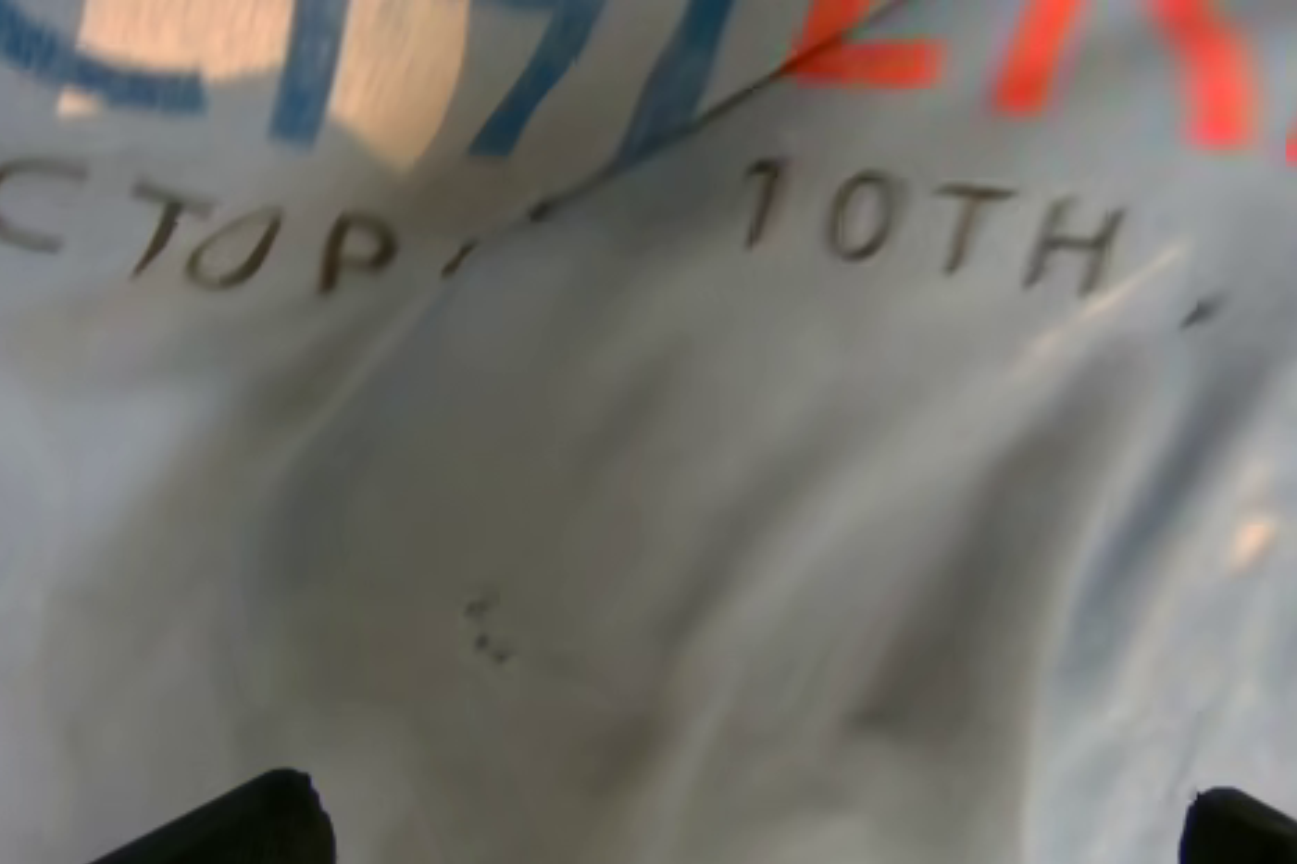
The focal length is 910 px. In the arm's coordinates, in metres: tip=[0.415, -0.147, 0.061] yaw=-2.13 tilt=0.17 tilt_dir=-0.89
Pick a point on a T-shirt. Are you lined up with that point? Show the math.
T-shirt: at (787, 443)
Going straight down, the gripper lands at: (729, 584)
Error right in the image: about 0.009 m
Error up in the image: about 0.025 m
Image right, in the arm's axes = (cos(yaw), sin(yaw)) = (cos(-2.13), sin(-2.13)) = (-0.531, -0.848)
Image up, in the arm's axes = (-sin(yaw), cos(yaw)) = (0.848, -0.531)
Move = error right * image right + error up * image up = 0.009 * (-0.531, -0.848) + 0.025 * (0.848, -0.531) = (0.016, -0.021) m
Target = tip + move = (0.415, -0.147) + (0.016, -0.021) = (0.431, -0.168) m
Length of the move = sqrt(0.016^2 + (-0.021)^2) = 0.026 m
Lined up (within 0.02 m)? 0.026 >= 0.02, so no
